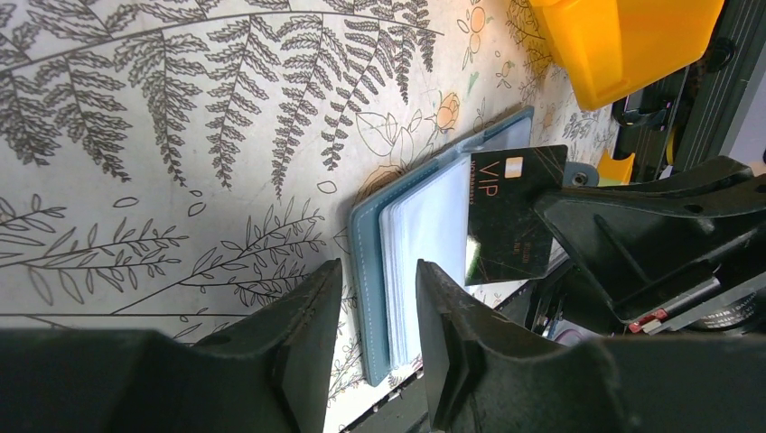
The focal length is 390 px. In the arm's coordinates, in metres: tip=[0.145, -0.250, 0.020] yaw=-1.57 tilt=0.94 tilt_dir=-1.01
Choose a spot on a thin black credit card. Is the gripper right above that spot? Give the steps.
Thin black credit card: pixel (510, 212)
Going straight down, the gripper lands at: (364, 262)
Gap right in the picture ≈ 0.096 m
Gap up in the picture ≈ -0.004 m
Picture right, in the arm's axes = (cos(yaw), sin(yaw)) = (cos(-1.57), sin(-1.57)) = (0.001, -1.000)
Picture up, in the arm's axes = (-sin(yaw), cos(yaw)) = (1.000, 0.001)
Move = gap right × picture right + gap up × picture up = 0.096 × (0.001, -1.000) + (-0.004) × (1.000, 0.001) = (-0.004, -0.096) m
Target = tip + move = (0.145, -0.250) + (-0.004, -0.096) = (0.141, -0.346) m
Length of the move = √((-0.004)² + (-0.096)²) = 0.096 m
Lined up (within 0.02 m)? 0.096 ≥ 0.02, so no
